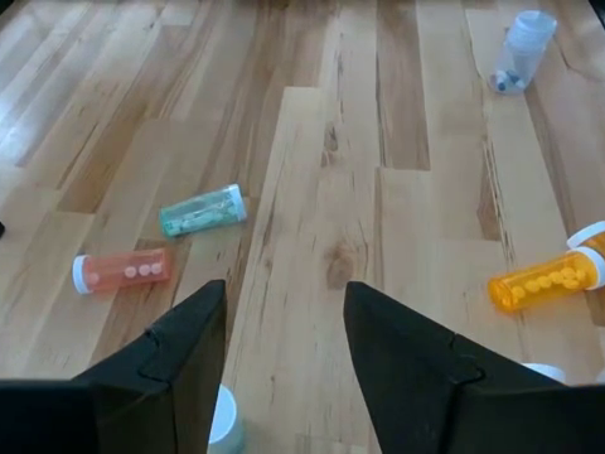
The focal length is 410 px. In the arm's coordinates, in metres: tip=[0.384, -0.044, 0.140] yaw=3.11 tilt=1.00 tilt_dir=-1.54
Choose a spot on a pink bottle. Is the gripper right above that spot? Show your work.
Pink bottle: pixel (100, 273)
Spot straight below the gripper: (299, 425)
Offset right in the picture ≈ -0.131 m
Offset up in the picture ≈ 0.095 m
Picture right, in the arm's axes = (cos(yaw), sin(yaw)) = (cos(3.11), sin(3.11)) = (-1.000, 0.032)
Picture up, in the arm's axes = (-sin(yaw), cos(yaw)) = (-0.032, -1.000)
Move = offset right * picture right + offset up * picture up = -0.131 * (-1.000, 0.032) + 0.095 * (-0.032, -1.000) = (0.128, -0.099) m
Goal = tip + move = (0.384, -0.044) + (0.128, -0.099) = (0.512, -0.143) m
Distance to move = sqrt(0.128^2 + (-0.099)^2) = 0.162 m
Lined up (within 0.02 m)? 0.162 >= 0.02, so no
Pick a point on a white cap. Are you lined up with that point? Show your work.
White cap: pixel (604, 226)
Spot straight below the gripper: (299, 425)
Offset right in the picture ≈ 0.198 m
Offset up in the picture ≈ 0.105 m
Picture right, in the arm's axes = (cos(yaw), sin(yaw)) = (cos(3.11), sin(3.11)) = (-1.000, 0.032)
Picture up, in the arm's axes = (-sin(yaw), cos(yaw)) = (-0.032, -1.000)
Move = offset right * picture right + offset up * picture up = 0.198 * (-1.000, 0.032) + 0.105 * (-0.032, -1.000) = (-0.201, -0.099) m
Goal = tip + move = (0.384, -0.044) + (-0.201, -0.099) = (0.183, -0.143) m
Distance to move = sqrt((-0.201)^2 + (-0.099)^2) = 0.224 m
Lined up (within 0.02 m)? 0.224 >= 0.02, so no
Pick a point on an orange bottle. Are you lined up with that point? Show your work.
Orange bottle: pixel (574, 273)
Spot straight below the gripper: (299, 425)
Offset right in the picture ≈ 0.173 m
Offset up in the picture ≈ 0.078 m
Picture right, in the arm's axes = (cos(yaw), sin(yaw)) = (cos(3.11), sin(3.11)) = (-1.000, 0.032)
Picture up, in the arm's axes = (-sin(yaw), cos(yaw)) = (-0.032, -1.000)
Move = offset right * picture right + offset up * picture up = 0.173 * (-1.000, 0.032) + 0.078 * (-0.032, -1.000) = (-0.175, -0.072) m
Goal = tip + move = (0.384, -0.044) + (-0.175, -0.072) = (0.209, -0.116) m
Distance to move = sqrt((-0.175)^2 + (-0.072)^2) = 0.189 m
Lined up (within 0.02 m)? 0.189 >= 0.02, so no
